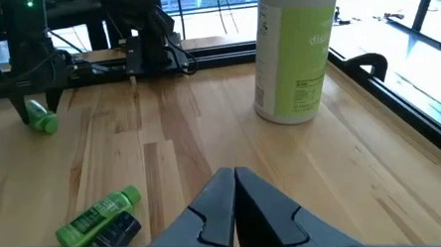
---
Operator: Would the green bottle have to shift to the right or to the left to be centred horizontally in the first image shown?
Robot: right
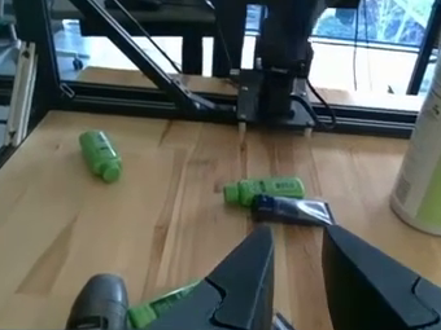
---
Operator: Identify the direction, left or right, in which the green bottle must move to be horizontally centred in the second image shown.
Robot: right
